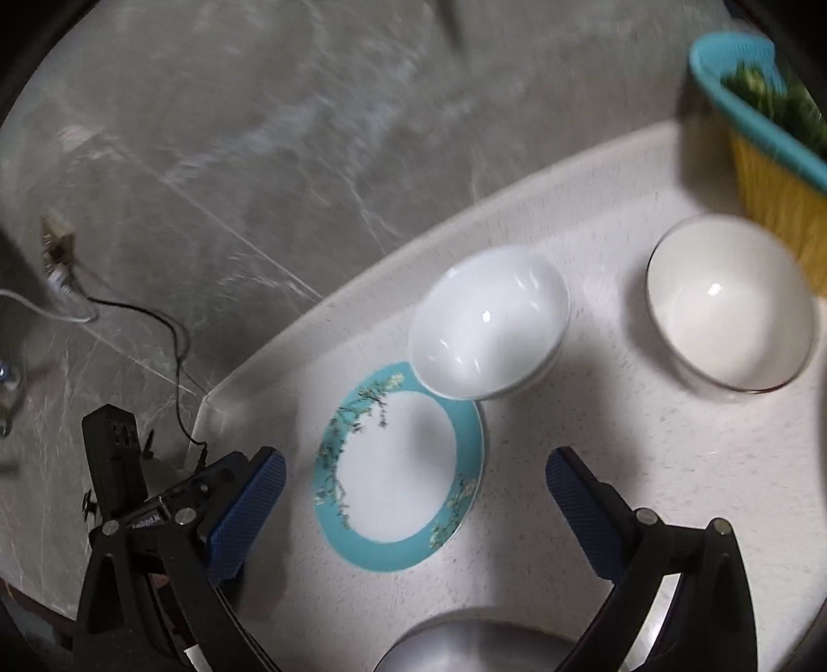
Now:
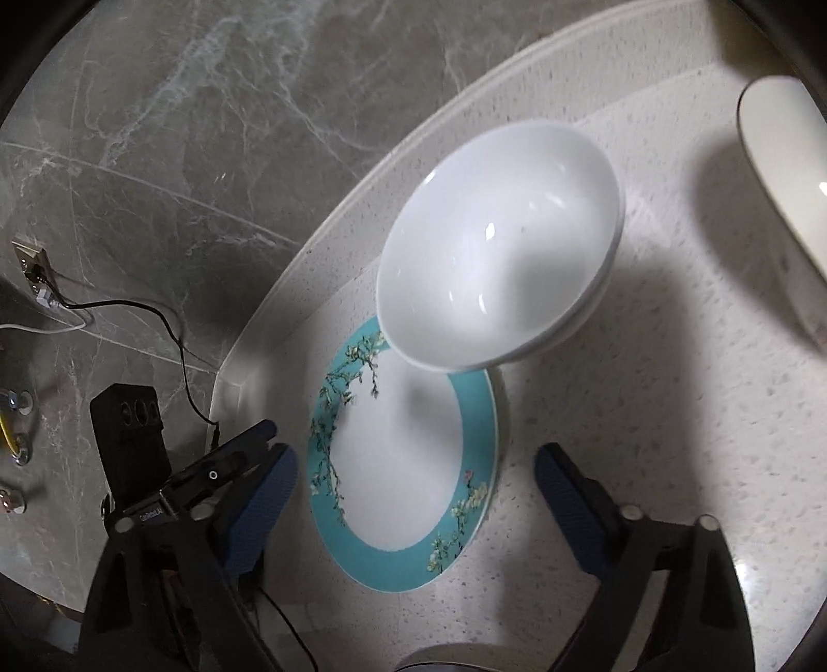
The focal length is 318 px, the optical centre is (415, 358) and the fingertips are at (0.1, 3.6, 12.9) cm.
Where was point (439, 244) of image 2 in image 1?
[452, 320]
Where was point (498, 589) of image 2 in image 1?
[482, 560]
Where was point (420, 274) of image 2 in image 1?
[439, 337]
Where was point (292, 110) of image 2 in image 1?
[350, 191]
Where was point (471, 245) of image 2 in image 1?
[472, 323]
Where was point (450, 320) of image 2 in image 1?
[455, 372]
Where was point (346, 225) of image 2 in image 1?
[367, 290]
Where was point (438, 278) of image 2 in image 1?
[450, 342]
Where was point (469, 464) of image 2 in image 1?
[461, 469]
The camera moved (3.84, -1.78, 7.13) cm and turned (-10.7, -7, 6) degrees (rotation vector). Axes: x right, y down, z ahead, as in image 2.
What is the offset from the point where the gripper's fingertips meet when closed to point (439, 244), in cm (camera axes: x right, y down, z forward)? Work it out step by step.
Match in image 1: (452, 320)
Lens distortion: small
Without the rotation = (452, 320) rotated by (10.7, 7, -6) degrees = (487, 250)
Shift in x = 487 - 439 = 48 px
Pixels from centre = 487 - 415 = 72 px
Depth = (focal length · move right - pixels from centre · move ahead) / shift = (318 · 3.84 - 72 · 7.13) / 48 = (1221.12 - 513.36) / 48 = 707.76 / 48 = 14.7 cm
Right of the camera ≈ 1.1 cm
Down from the camera ≈ -5.5 cm
Offset = (right, down, depth) - fingertips = (1.1, -5.5, 14.7) - (0.1, 3.6, 12.9) = (1.0, -9.1, 1.8) cm
Between the fingers? no
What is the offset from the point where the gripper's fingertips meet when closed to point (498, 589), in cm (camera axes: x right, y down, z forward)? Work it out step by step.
Match in image 1: (482, 560)
Lens distortion: too large to triangulate
Depth by eye ≈ 11.6 cm
Right of the camera ≈ 3.8 cm
Down from the camera ≈ 10.8 cm
Offset = (right, down, depth) - fingertips = (3.8, 10.8, 11.6) - (0.1, 3.6, 12.9) = (3.7, 7.2, -1.3) cm
Between the fingers? no
